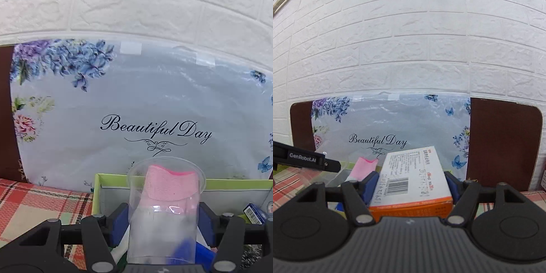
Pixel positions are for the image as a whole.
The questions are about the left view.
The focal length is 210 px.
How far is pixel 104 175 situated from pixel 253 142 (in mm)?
249

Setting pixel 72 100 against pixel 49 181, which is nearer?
pixel 72 100

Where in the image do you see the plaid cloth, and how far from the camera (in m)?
(12, 198), 0.302 m

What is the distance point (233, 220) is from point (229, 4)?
0.308m

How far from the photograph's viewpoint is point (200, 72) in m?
0.273

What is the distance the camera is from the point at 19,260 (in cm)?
5.5

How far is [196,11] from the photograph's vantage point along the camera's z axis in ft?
0.843

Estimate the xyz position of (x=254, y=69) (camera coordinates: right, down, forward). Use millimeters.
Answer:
(180, -110, 275)

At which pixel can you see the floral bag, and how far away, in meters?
[154, 101], 0.290 meters

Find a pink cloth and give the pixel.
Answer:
(171, 183)

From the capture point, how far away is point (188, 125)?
302 mm

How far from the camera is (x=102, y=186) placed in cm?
25.1

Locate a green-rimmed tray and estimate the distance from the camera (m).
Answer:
(235, 183), 0.264 m

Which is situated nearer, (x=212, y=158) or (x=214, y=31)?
(x=214, y=31)

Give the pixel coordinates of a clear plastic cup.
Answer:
[164,210]

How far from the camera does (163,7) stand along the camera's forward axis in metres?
0.258

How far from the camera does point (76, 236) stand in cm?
8.8

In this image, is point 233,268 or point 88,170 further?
point 88,170

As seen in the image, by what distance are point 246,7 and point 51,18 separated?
0.981 feet

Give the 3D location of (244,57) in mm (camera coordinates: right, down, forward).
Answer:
(165, -130, 280)

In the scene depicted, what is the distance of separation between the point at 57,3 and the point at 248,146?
39.0 cm

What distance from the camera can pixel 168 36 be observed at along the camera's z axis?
10.85 inches
